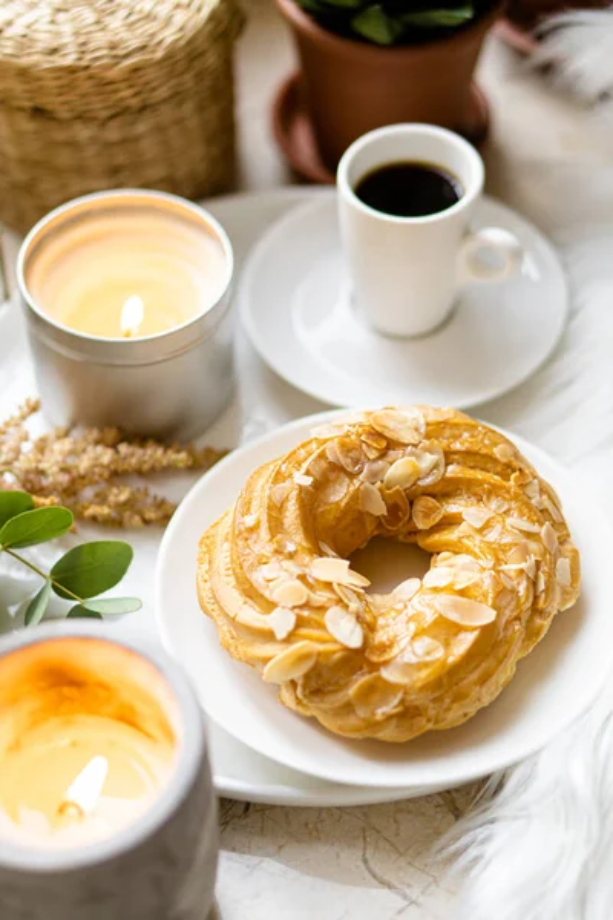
Distance to the white saucer located at x=377, y=362 exceeds distance to the green leaf located at x=91, y=568 by how much, in mm? Tell me briefly. Close to 86mm.
Can you see whether the glazed pastry located at x=413, y=624 or the cup handle located at x=489, y=255 is farther from the camera? Tell me briefly. Probably the cup handle.
Work out how far the silver candle holder located at x=118, y=362 is from the camera's viewpoint. Report lengths in mm. Tell me briefly. About 576mm.
So how far away from us is the white ceramic cup located at x=417, y=246 in this picture, in mm? Tell me briefly. Looks like 610mm.
How far back from the lens is the spot at x=570, y=416, in mm? Tell me briefly. The spot at x=570, y=416 sits about 618mm away.
Looking at this photo, what's the depth of the spot at x=97, y=456, in mm? Tell me briefly. Approximately 587mm.
Please tell me the depth of the spot at x=40, y=143 as seen from the camera. Report lengths in mm. Tell me briefly. The depth is 629mm.
